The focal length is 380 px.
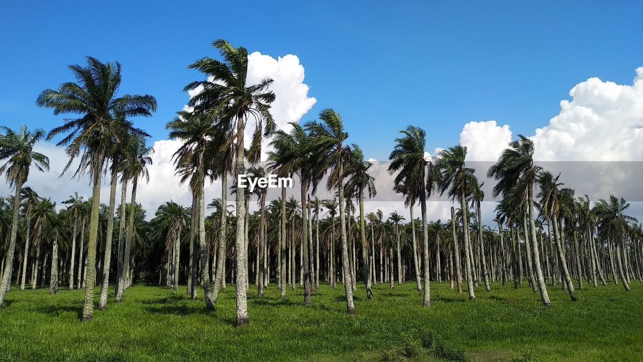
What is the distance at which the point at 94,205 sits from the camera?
20.8m

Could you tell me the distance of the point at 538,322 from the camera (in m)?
20.6

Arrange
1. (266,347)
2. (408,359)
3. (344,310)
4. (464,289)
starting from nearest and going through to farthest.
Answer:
(408,359)
(266,347)
(344,310)
(464,289)

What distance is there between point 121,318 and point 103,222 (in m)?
43.2

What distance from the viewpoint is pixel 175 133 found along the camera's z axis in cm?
2866

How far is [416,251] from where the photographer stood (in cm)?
4038

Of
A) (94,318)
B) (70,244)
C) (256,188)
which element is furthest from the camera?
(70,244)

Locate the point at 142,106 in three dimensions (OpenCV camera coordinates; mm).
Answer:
(-11079, -4597, 23578)

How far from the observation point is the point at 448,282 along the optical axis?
77.2 m

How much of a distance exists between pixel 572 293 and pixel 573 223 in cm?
2017

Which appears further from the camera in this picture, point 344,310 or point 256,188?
point 256,188

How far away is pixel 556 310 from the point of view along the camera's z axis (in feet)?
82.8

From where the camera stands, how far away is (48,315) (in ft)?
69.1

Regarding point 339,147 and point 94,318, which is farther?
point 339,147

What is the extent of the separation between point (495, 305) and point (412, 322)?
11.3 meters

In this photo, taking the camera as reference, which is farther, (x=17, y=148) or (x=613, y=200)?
(x=613, y=200)

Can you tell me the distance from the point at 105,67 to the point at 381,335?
20799 millimetres

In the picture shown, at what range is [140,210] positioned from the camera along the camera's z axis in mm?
63125

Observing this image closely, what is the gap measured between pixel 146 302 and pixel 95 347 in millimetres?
16383

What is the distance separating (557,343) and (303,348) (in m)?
10.2

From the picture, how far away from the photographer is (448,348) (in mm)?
13508

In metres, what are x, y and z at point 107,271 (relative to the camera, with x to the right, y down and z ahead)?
(-13.79, 5.81, 24.47)

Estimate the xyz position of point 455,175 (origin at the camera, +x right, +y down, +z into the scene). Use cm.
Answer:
(1251, -54, 3538)
